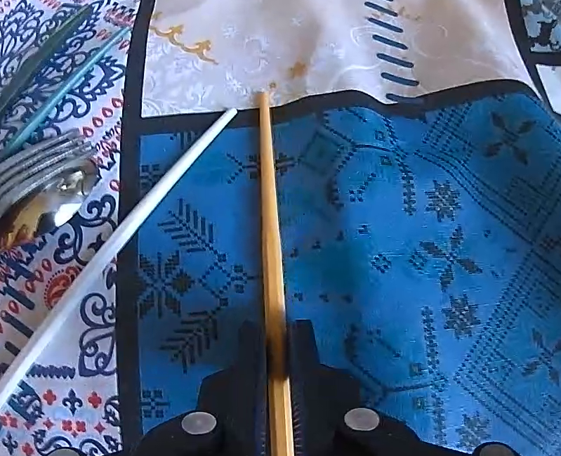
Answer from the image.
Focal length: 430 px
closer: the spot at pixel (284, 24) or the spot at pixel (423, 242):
the spot at pixel (423, 242)
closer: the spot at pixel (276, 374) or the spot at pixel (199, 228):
the spot at pixel (276, 374)
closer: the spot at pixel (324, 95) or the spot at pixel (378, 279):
the spot at pixel (378, 279)
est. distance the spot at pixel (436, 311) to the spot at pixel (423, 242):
0.022 meters
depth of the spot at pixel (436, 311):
0.125 meters
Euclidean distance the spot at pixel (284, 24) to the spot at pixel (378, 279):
0.106 meters
